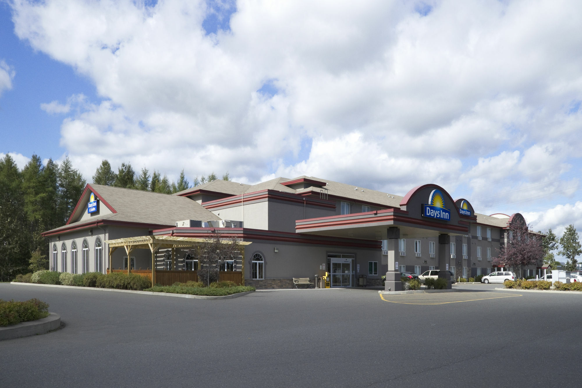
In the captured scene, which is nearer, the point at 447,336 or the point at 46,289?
the point at 447,336

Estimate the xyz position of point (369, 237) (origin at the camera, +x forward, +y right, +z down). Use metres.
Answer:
(38.06, 6.41, 3.56)

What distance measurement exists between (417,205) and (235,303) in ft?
49.5

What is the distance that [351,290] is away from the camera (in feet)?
100

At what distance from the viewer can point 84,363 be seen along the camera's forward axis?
7895mm

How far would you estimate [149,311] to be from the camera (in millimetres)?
15727

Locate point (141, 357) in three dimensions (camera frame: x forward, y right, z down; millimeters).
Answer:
(8430, -2719, 2960)

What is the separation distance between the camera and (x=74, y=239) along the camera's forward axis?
119 feet

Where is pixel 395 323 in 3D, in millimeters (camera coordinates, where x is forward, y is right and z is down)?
(13094, 2959, 3653)

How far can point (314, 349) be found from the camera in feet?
29.9

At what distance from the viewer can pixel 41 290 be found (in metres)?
25.6

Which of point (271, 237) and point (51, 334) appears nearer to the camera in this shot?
point (51, 334)

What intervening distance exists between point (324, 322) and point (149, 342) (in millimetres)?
5246

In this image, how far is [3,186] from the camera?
50844mm

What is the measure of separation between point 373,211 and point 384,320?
48.6ft

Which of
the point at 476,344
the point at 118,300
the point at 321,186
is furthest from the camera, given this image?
the point at 321,186

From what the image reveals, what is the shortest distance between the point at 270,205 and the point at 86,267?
47.0 ft

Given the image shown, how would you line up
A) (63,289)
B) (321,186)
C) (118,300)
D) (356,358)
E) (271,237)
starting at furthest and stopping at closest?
(321,186), (271,237), (63,289), (118,300), (356,358)

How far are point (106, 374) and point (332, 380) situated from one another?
3.47 metres

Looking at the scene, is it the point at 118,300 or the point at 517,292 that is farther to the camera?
the point at 517,292

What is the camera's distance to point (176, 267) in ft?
105

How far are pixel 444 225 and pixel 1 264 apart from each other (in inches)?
1534

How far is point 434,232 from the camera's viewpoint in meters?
33.5
